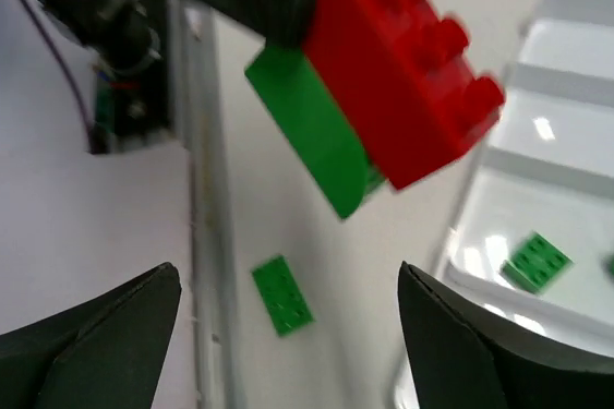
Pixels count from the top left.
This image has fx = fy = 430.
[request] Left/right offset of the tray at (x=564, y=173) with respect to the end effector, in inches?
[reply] right by 8.2 inches
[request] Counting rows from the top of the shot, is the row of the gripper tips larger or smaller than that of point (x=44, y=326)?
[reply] smaller
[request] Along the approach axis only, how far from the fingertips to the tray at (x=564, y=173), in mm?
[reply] 163 millimetres
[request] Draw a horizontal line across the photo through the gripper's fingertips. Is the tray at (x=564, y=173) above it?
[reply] yes
